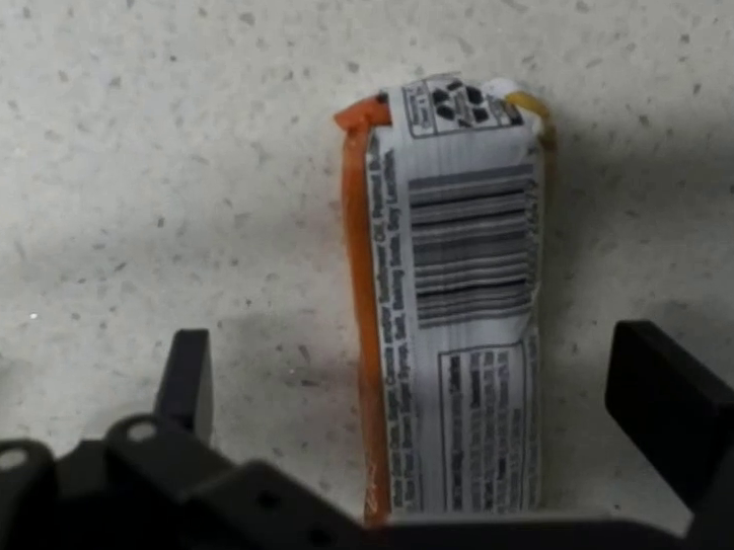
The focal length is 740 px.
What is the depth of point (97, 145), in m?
0.163
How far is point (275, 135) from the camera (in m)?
0.164
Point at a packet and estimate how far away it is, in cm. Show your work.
Position in the image: (451, 139)
Endpoints: (355, 302), (537, 289)
Span in pixels = √((537 − 355)² + (302 − 289)²) = 182 px
Physical span ≈ 3.8 cm
Depth = focal length × physical span / span in pixels = 740 × 3.8 / 182 = 15.5 cm
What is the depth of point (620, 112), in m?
0.166
